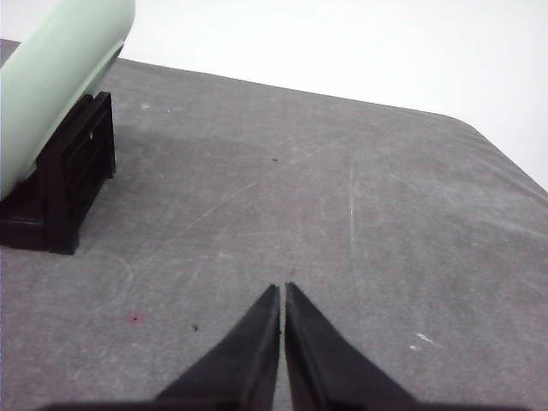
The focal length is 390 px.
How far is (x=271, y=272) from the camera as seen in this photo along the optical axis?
0.296 m

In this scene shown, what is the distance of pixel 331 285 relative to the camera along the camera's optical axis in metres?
0.296

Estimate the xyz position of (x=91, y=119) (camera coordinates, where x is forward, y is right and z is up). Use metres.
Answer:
(0.294, -0.143, 0.064)

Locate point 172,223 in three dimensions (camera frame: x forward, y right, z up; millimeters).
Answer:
(322, -90, -16)

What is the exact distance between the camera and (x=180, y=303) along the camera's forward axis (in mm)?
255

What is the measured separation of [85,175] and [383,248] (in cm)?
25.5

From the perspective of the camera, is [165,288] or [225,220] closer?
[165,288]

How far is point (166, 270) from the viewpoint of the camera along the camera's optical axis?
0.277 metres

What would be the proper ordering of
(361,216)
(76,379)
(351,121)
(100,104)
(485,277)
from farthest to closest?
(351,121) > (361,216) > (485,277) > (100,104) > (76,379)

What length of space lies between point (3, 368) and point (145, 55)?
0.573m

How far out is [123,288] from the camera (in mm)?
257

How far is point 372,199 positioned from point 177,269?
9.06 inches

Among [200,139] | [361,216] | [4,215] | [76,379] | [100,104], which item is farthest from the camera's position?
[200,139]

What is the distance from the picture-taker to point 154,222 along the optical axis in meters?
0.320

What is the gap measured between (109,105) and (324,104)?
41.0 cm

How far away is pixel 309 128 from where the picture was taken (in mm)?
563

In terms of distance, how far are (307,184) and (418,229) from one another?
0.122 m

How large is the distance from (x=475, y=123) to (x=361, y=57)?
258 mm

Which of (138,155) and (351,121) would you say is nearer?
(138,155)

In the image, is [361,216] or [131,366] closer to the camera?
[131,366]

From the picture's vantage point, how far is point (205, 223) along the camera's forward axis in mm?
331

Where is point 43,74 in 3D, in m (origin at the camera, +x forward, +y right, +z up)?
(0.190, -0.116, 0.063)

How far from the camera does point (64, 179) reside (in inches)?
9.81
